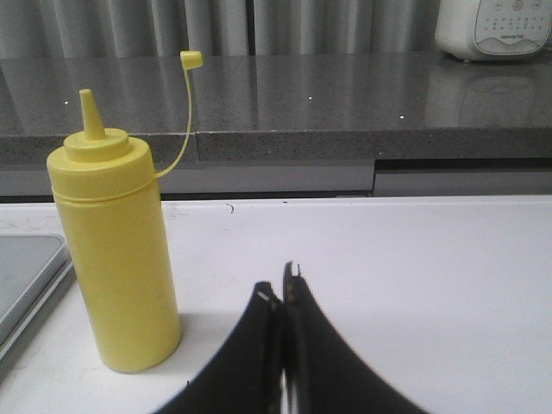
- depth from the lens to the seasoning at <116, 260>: 27.0 centimeters
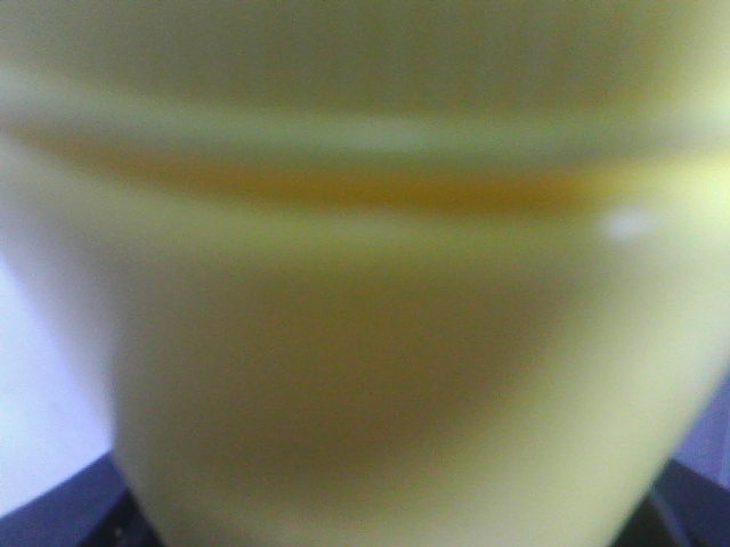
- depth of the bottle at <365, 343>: 9.6 centimeters
